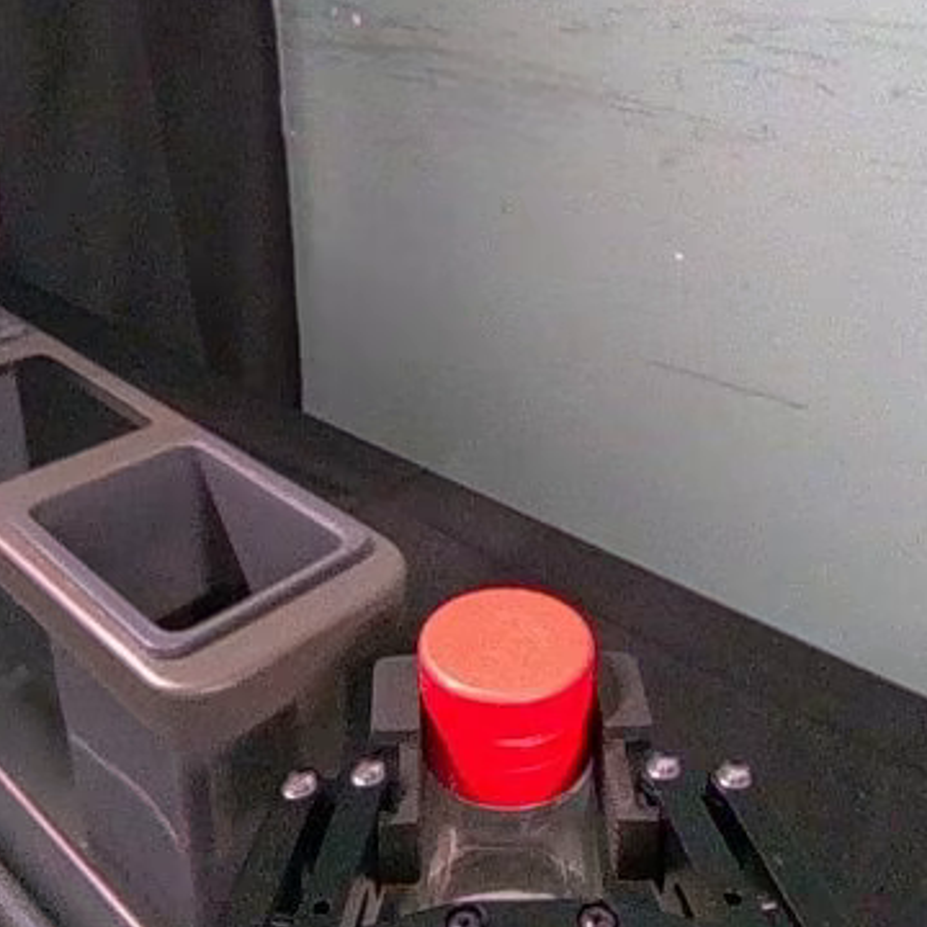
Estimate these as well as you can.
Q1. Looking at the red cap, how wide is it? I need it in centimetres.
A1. Approx. 2.3 centimetres

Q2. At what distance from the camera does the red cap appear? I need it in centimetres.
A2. Approx. 13.6 centimetres

